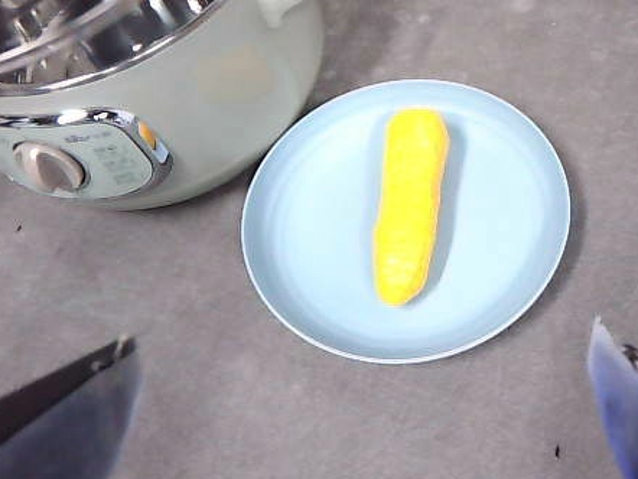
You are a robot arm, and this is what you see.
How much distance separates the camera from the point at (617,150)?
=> 39.8 centimetres
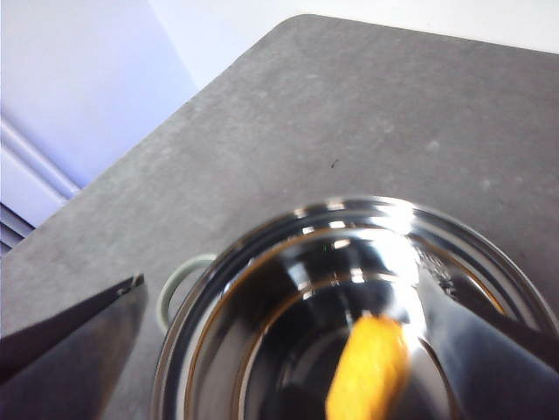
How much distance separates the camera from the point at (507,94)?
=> 47.3 centimetres
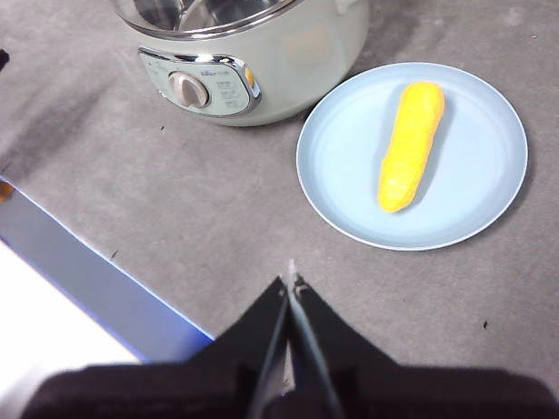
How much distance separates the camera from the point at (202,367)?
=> 5.8 centimetres
